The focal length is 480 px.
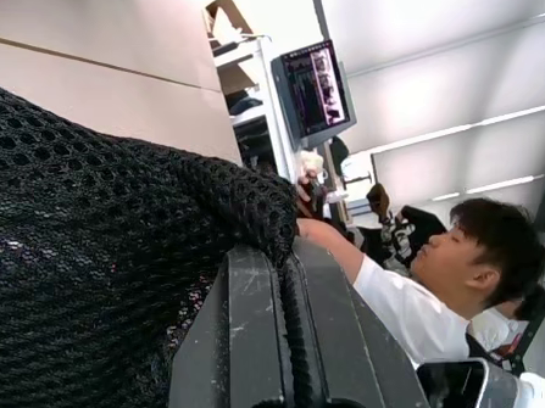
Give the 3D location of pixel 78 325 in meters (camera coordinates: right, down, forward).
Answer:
(-0.036, 0.023, 0.085)

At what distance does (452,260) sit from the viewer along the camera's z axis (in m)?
0.980

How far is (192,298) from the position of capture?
102mm

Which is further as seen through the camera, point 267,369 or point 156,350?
point 156,350

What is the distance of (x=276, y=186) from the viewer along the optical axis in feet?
0.326

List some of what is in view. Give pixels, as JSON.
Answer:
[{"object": "white shirt", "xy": [412, 297]}, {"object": "monitor", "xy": [315, 90]}]

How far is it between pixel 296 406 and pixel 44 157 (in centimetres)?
6.6

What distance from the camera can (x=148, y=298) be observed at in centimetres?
9.5

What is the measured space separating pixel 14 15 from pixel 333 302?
0.247 m

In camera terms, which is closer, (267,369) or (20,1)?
(267,369)

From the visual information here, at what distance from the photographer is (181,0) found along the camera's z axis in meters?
0.543

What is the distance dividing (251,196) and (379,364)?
4.2 cm

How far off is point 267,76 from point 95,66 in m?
1.113

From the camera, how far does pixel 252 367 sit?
59 millimetres

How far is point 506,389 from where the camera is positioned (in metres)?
0.119

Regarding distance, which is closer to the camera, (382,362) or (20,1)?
(382,362)

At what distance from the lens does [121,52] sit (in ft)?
1.169

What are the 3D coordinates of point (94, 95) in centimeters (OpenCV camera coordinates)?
(-11.3, -6.9, 30.1)
